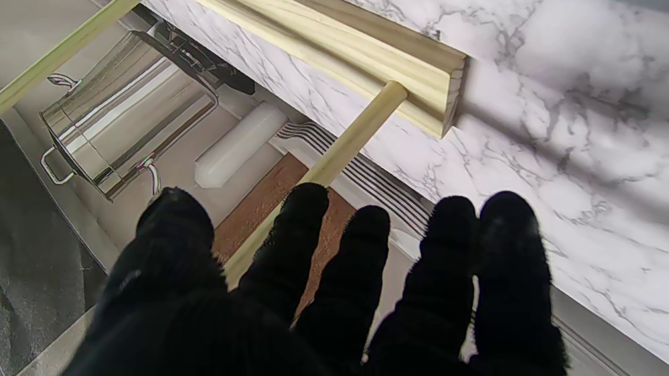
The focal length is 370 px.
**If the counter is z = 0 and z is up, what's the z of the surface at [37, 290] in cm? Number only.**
42.1

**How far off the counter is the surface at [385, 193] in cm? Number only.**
2.0

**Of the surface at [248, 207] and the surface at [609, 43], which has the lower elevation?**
surface at [609, 43]

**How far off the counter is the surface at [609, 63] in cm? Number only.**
0.0

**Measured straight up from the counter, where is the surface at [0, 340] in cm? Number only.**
49.3

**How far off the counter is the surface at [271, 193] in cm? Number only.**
11.3

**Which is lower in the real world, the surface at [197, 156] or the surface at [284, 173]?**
surface at [284, 173]

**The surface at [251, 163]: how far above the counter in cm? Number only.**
9.8

